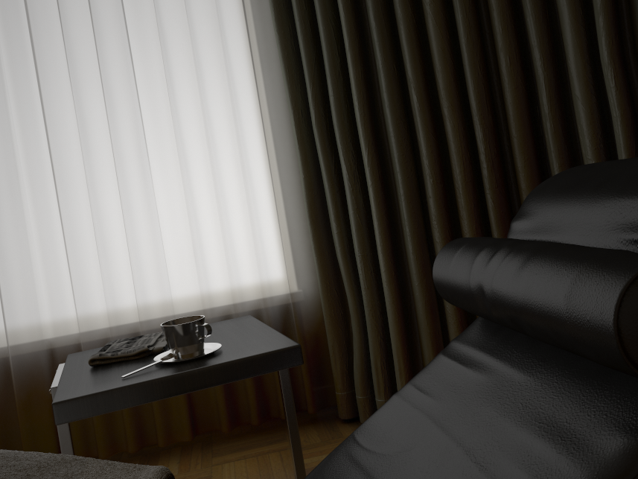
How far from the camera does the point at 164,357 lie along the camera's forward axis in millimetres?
1422

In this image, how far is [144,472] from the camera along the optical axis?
109 cm

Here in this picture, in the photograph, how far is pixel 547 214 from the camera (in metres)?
1.10

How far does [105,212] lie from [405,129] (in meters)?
1.10

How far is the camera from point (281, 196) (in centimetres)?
241

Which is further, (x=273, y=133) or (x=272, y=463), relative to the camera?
(x=273, y=133)

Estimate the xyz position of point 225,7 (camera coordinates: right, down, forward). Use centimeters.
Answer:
(-34, -86, 238)

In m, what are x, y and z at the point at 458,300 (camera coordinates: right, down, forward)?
(0.23, 0.10, 1.11)

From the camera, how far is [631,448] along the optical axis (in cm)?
69

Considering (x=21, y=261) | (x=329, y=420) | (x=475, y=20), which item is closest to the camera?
(x=475, y=20)

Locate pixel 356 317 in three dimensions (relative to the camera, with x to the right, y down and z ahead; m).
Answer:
(0.13, 0.27, 2.30)

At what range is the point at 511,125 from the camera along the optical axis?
6.32ft

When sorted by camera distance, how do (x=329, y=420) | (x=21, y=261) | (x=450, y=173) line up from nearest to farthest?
(x=450, y=173) → (x=21, y=261) → (x=329, y=420)

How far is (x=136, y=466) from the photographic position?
44.2 inches

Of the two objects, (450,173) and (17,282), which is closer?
(450,173)

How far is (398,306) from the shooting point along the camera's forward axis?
84.3 inches

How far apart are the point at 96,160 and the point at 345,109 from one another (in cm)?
91

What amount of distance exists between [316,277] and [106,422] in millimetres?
898

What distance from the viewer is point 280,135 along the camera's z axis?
2416 mm

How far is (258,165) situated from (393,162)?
57cm

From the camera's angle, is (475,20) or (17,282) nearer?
(475,20)

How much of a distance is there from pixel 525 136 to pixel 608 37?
348mm

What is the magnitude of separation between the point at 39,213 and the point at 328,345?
1122 millimetres
